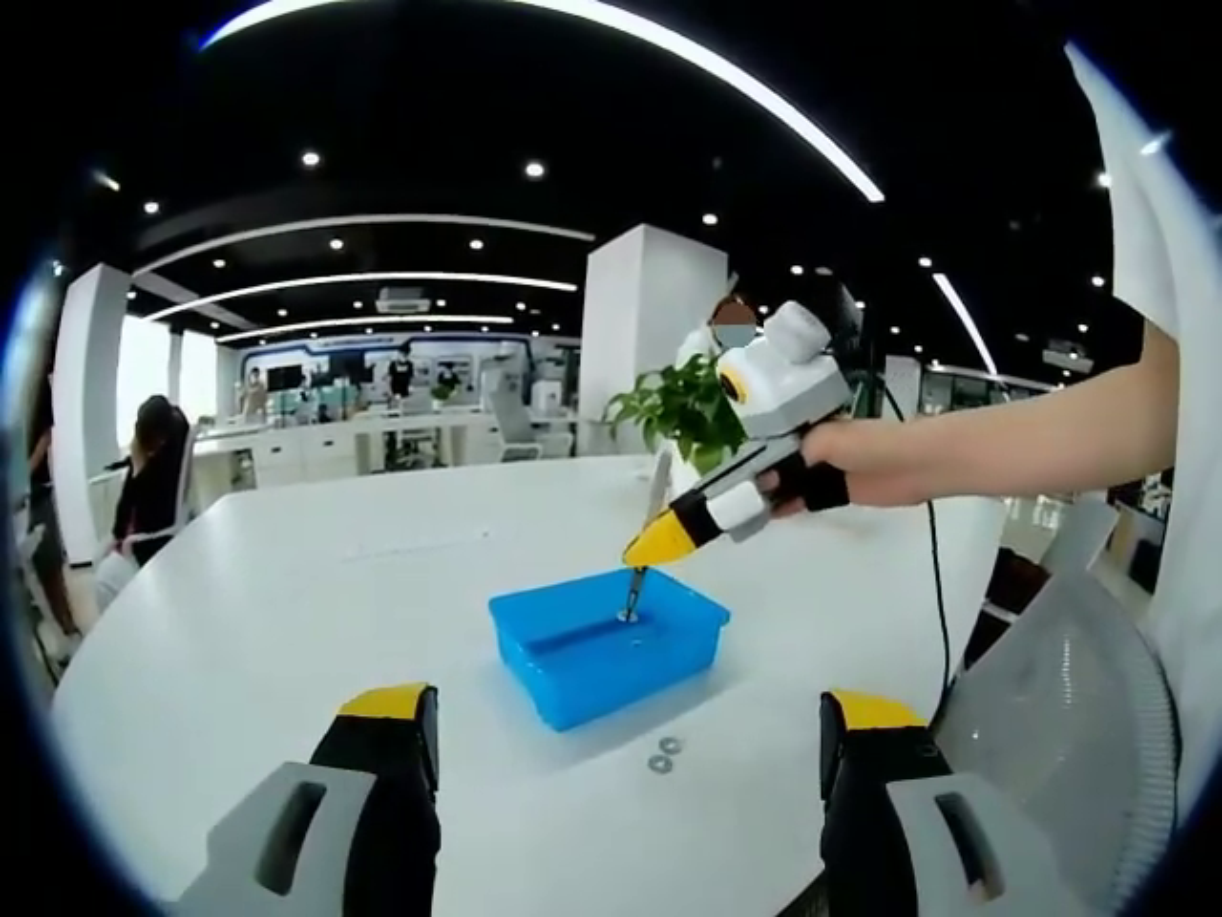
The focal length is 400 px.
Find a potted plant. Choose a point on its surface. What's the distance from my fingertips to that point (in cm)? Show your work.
Where the fingertips would meet: pixel (644, 686), depth ≈ 11.6 cm
Potted plant: pixel (688, 411), depth ≈ 76.3 cm
Ahead = object depth − fingertip depth = 76.3 − 11.6 = 64.7 cm
Right of the fingertips ≈ 10.3 cm
Down from the fingertips ≈ -22.6 cm
Straight-line distance = √(ahead² + right² + down²) = √(64.7² + 10.3² + (-22.6)²) = 69.3 cm
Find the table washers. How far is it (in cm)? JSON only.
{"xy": [663, 761], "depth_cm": 22.5}
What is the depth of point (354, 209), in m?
2.159
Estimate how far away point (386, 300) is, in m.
3.954
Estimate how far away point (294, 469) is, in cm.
179.9
